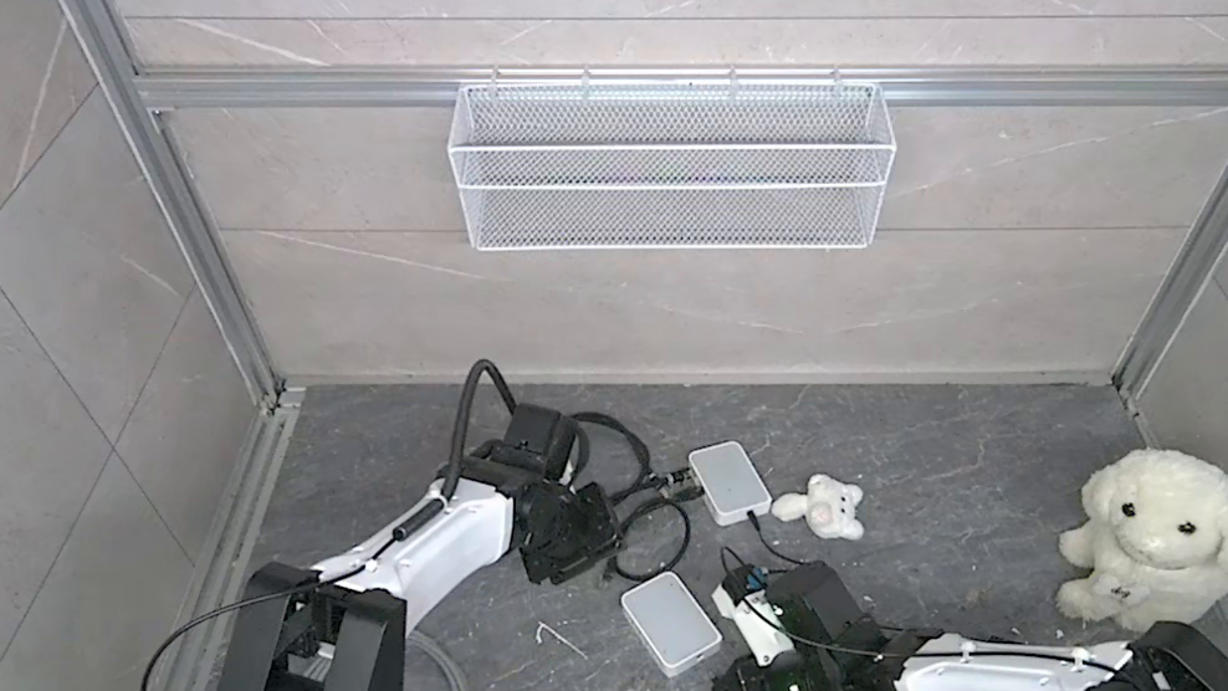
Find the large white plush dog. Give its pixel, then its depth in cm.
(1161, 544), 87.0 cm
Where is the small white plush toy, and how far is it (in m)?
(827, 506), 1.054 m
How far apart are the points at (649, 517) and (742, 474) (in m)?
0.128
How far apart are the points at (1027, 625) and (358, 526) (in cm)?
78.1
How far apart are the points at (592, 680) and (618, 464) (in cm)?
30.0
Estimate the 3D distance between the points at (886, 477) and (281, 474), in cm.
76.0
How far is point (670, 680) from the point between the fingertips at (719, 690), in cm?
5.6
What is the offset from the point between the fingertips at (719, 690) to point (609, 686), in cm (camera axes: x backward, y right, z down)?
-2.1, -11.3, 0.1
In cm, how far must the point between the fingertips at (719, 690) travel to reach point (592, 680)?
13.4
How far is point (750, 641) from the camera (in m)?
0.842
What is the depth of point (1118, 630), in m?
0.996
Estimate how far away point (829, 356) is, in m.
1.254
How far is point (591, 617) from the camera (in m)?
1.000
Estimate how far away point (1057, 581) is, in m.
1.028
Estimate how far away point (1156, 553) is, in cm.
87.2
